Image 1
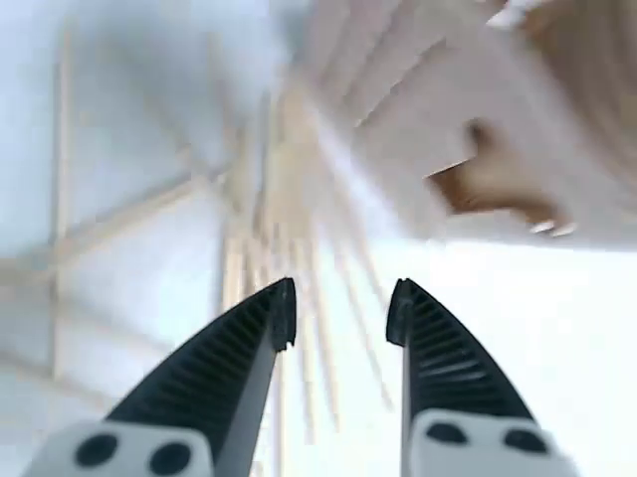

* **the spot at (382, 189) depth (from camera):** 23.0 centimetres.
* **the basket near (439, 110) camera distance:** 14.1 centimetres.
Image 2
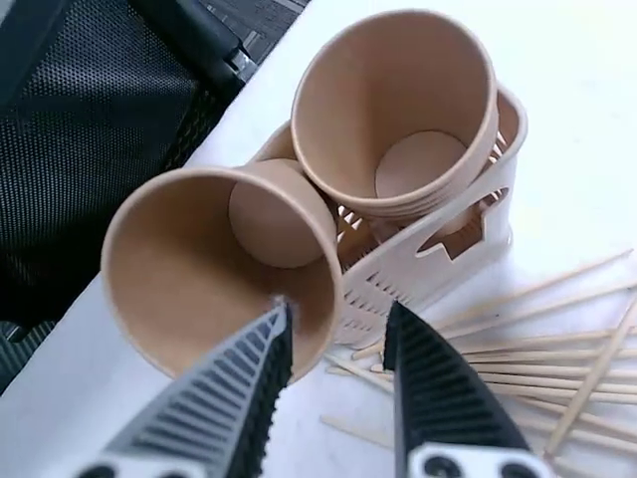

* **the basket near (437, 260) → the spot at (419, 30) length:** 11.5 centimetres.
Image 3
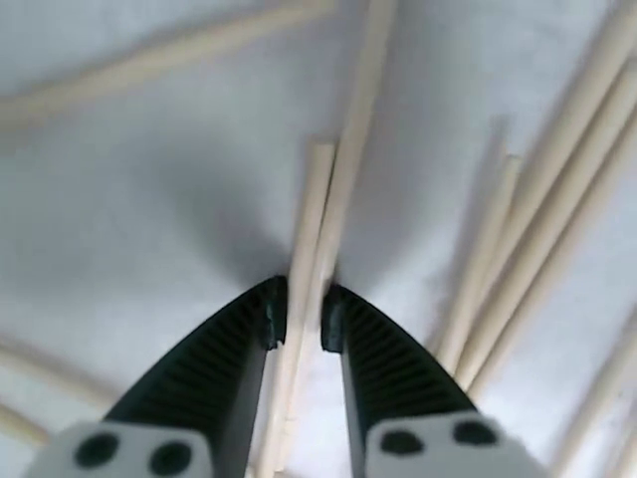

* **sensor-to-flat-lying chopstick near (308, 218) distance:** 10.6 centimetres.
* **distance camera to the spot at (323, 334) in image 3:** 11.6 centimetres.
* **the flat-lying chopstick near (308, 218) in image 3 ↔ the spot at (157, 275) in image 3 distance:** 4.2 centimetres.
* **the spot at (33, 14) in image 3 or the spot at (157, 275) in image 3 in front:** The spot at (33, 14) in image 3.
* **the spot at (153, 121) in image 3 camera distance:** 9.6 centimetres.
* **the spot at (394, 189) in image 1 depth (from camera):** 21.8 centimetres.
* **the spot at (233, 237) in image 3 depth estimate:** 10.9 centimetres.
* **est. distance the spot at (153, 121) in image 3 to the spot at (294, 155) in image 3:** 3.1 centimetres.
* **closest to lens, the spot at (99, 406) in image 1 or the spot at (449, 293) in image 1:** The spot at (99, 406) in image 1.
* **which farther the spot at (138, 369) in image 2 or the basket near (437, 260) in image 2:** The spot at (138, 369) in image 2.
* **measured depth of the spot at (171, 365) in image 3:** 9.4 centimetres.
